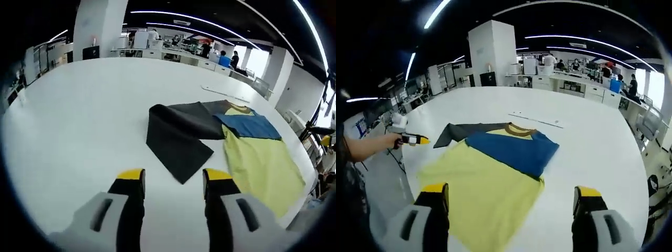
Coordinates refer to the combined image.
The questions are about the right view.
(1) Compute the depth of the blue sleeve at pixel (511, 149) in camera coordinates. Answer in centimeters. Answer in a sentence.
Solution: The distance from the camera to the blue sleeve at pixel (511, 149) is 35.0 cm.
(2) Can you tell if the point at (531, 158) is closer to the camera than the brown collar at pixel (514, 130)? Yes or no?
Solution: yes
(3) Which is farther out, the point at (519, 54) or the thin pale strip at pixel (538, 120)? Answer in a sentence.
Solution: Of the point at (519, 54) and the thin pale strip at pixel (538, 120), the one farther from the camera is the point at (519, 54).
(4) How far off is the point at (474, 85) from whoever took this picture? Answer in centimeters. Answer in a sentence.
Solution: From the viewpoint of this photo, the point at (474, 85) is 305.8 cm away.
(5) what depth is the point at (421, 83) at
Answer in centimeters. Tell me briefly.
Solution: The depth of the point at (421, 83) is 388.2 cm.
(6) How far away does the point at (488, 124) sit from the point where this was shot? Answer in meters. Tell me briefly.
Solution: The point at (488, 124) is at a depth of 0.499 m.
